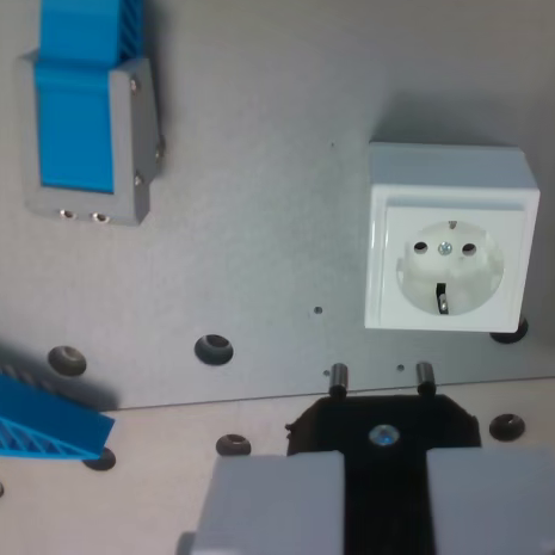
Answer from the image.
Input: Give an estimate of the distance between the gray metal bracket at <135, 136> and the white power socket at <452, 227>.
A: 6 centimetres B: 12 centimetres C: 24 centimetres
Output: B
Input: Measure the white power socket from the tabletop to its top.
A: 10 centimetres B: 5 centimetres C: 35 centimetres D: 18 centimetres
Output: B
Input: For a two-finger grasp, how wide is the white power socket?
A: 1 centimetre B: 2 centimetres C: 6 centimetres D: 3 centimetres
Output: C
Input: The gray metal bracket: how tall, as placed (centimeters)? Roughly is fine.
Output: 4 centimetres
